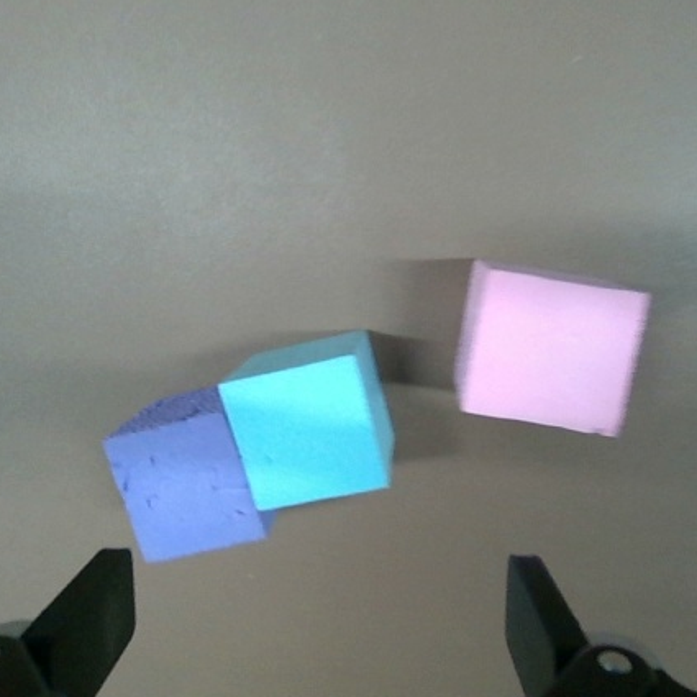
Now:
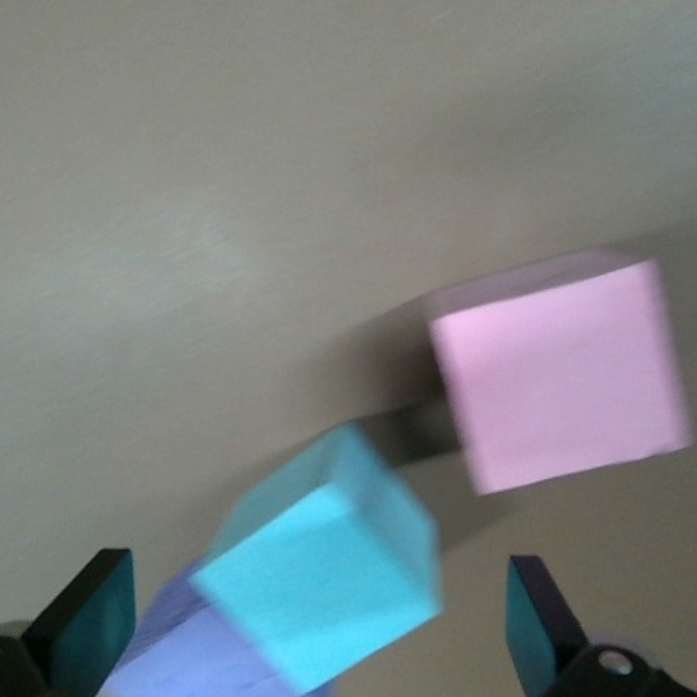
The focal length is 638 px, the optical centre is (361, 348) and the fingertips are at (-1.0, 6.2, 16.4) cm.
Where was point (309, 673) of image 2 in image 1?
[268, 496]
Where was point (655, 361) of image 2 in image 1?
[623, 365]
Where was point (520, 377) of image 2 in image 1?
[523, 336]
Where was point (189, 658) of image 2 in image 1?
[180, 448]
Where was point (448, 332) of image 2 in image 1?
[487, 282]
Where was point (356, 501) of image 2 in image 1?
[362, 380]
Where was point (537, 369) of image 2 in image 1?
[538, 336]
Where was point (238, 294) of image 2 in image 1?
[330, 195]
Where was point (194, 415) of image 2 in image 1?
[249, 275]
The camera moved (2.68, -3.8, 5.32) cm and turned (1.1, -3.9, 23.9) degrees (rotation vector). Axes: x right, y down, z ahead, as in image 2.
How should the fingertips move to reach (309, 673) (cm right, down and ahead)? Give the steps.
Same point in image 1: (268, 496)
Lens distortion: small
Without the rotation = (268, 496) rotated by (-1.1, 3.9, -23.9) degrees = (381, 524)
Shift in y = 524 − 673 = -149 px
Pixels from centre = 524 − 348 = 176 px
Depth = (focal length × move down − pixels from centre × move ahead) / shift = (638 × (-3.8) − 176 × 5.32) / (-149) = (-2424.4 − 936.32) / (-149) = -3360.72 / (-149) = 22.6 cm
Right of the camera = (x − centre x) × depth / focal length = (309 − 361) × 22.6 / 638 = -1.8 cm
Down from the camera = (y − centre y) × depth / focal length = (673 − 348) × 22.6 / 638 = 11.5 cm
Offset = (right, down, depth) − fingertips = (-1.8, 11.5, 22.6) − (-1.0, 6.2, 16.4) = (-0.8, 5.3, 6.2) cm
Between the fingers? no
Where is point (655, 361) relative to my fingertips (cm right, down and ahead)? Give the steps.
Same point in image 1: (623, 365)
Lens distortion: small
Without the rotation = (623, 365) rotated by (-1.1, 3.9, -23.9) degrees = (660, 258)
Shift in y = 258 − 361 = -103 px
Pixels from centre = 258 − 348 = -90 px
Depth = (focal length × move down − pixels from centre × move ahead) / shift = (638 × (-3.8) − (-90) × 5.32) / (-103) = (-2424.4 − (-478.8)) / (-103) = -1945.6 / (-103) = 18.9 cm
Right of the camera = (x − centre x) × depth / focal length = (655 − 361) × 18.9 / 638 = 8.7 cm
Down from the camera = (y − centre y) × depth / focal length = (361 − 348) × 18.9 / 638 = 0.4 cm
Offset = (right, down, depth) − fingertips = (8.7, 0.4, 18.9) − (-1.0, 6.2, 16.4) = (9.7, -5.8, 2.5) cm
Between the fingers? no
